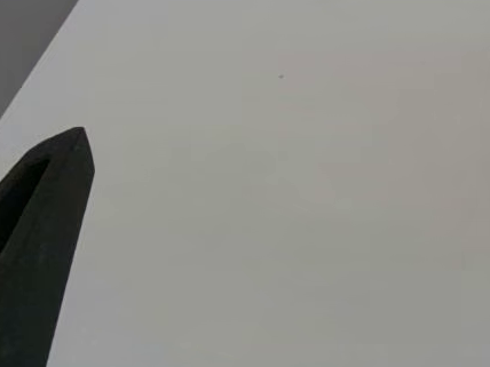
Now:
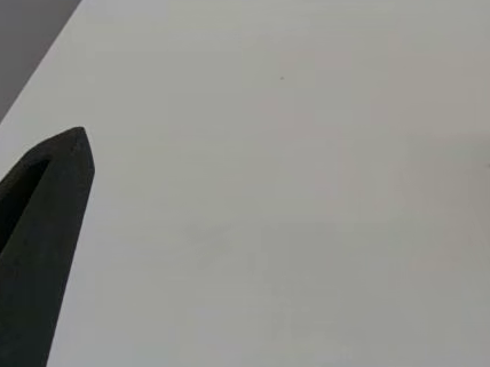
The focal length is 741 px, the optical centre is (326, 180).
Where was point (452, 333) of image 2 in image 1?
[455, 332]
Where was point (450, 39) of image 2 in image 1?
[451, 36]
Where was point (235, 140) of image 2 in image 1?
[235, 137]
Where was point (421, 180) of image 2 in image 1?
[423, 178]
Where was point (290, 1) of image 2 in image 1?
out of view
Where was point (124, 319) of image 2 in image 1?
[124, 318]
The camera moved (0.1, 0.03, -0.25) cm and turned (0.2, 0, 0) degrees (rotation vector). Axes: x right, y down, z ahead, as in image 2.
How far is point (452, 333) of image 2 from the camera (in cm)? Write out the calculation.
In image 1: (455, 332)
Lens distortion: small
Corrected for the turn = (455, 332) rotated by (-0.2, 0, 0) degrees = (455, 335)
Disparity in x = 455 - 452 = 3 px, too small to triangulate
Depth by eye ~ 36.3 cm
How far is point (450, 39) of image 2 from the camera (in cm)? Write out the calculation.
In image 1: (451, 36)
Lens distortion: small
Corrected for the turn = (451, 36) rotated by (-0.2, 0, 0) degrees = (451, 39)
Disparity in x = 451 - 450 = 1 px, too small to triangulate
Depth by eye ~ 58.4 cm
